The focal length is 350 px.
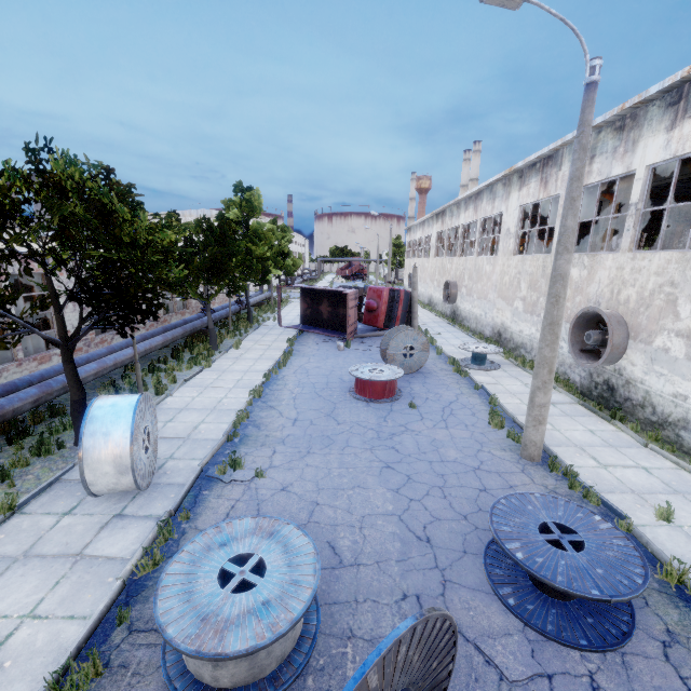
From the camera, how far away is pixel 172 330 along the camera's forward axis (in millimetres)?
17594

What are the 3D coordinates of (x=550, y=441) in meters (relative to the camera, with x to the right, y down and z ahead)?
(5.92, 2.77, 10.00)

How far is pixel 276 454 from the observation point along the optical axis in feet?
29.7

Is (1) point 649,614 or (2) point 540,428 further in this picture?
(2) point 540,428

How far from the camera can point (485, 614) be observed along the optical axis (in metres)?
5.02

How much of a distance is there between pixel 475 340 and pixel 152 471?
19664 mm

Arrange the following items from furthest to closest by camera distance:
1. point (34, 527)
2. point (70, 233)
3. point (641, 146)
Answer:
point (641, 146) → point (70, 233) → point (34, 527)

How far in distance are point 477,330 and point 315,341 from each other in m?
11.5

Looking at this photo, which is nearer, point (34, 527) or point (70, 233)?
point (34, 527)

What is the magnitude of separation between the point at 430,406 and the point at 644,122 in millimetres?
11316

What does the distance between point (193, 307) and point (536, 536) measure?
26980mm

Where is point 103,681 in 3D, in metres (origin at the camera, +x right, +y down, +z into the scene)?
(-2.90, 4.03, 4.14)

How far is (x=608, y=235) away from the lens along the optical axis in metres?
12.6

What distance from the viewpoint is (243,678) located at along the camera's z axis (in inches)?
159

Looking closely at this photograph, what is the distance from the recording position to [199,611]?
13.4ft

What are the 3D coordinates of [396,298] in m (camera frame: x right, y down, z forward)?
(3.54, -3.24, 23.86)

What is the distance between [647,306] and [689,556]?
7512 millimetres

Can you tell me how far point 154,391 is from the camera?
1248 centimetres

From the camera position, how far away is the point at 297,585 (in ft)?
14.6

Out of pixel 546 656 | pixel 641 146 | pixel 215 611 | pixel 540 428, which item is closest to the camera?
pixel 215 611

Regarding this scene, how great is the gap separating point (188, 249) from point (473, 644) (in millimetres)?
9665

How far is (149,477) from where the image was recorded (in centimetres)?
770
